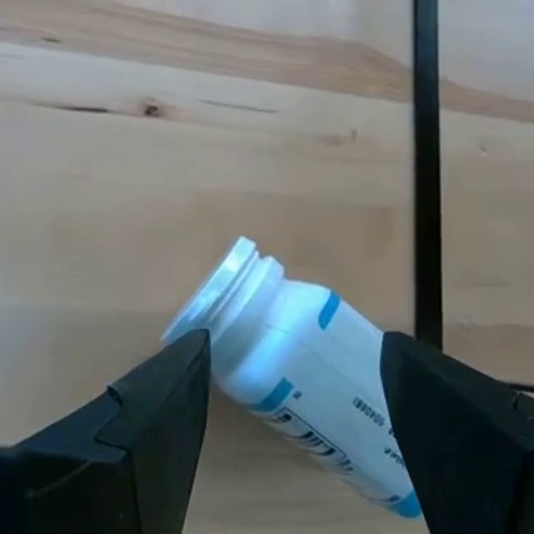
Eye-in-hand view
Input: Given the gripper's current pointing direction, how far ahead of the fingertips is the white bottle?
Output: About 1 cm
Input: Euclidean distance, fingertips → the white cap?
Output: About 3 cm
